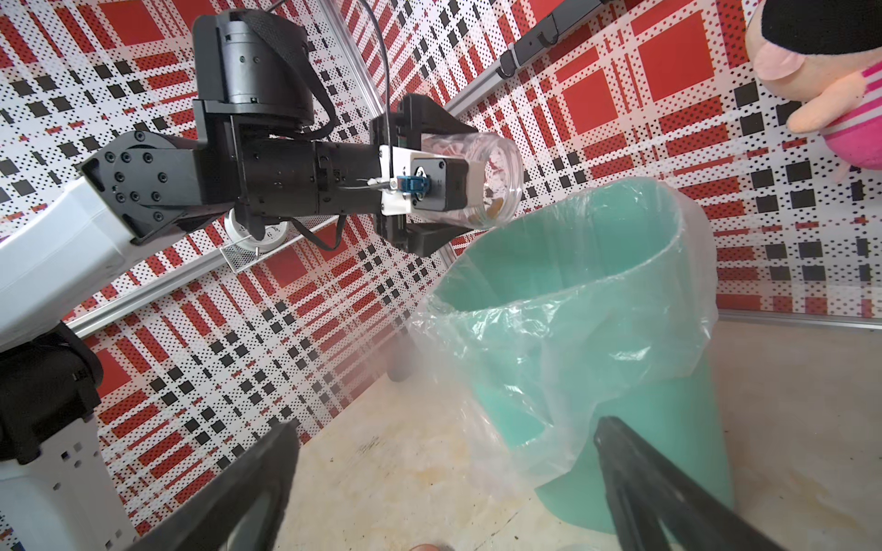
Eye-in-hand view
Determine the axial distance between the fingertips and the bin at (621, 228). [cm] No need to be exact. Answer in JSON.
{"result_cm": 25}
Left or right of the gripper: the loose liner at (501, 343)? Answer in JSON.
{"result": "right"}
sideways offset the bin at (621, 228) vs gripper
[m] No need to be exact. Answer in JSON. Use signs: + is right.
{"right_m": 0.18}
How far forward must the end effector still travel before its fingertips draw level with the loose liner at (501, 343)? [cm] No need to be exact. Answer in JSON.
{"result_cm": 10}
